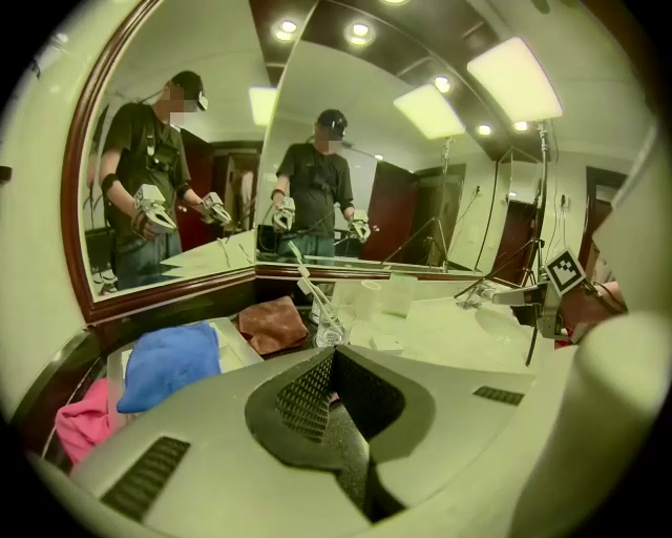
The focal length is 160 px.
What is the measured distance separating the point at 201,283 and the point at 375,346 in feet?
1.373

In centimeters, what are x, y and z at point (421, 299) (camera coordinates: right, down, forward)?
(41.0, 15.3, 65.7)

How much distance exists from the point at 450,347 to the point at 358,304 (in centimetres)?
31.7

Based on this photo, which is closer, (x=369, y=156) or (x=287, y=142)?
(x=287, y=142)

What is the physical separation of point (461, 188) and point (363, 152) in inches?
51.51

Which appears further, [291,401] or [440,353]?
[440,353]

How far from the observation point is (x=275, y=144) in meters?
1.323

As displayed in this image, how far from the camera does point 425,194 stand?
1851mm

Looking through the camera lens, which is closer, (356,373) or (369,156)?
(356,373)

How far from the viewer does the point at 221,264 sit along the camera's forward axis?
1.031ft

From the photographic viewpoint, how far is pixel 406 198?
6.386ft

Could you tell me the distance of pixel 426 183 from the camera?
181.6 centimetres

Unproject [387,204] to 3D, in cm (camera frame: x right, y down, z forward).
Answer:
(72.6, -80.6, 190.1)

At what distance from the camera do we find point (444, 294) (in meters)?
0.711

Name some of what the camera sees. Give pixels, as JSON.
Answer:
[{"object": "cup", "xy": [331, 328]}]

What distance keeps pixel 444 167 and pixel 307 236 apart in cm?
105.7

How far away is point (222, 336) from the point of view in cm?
24.5

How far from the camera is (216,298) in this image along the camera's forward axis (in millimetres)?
318
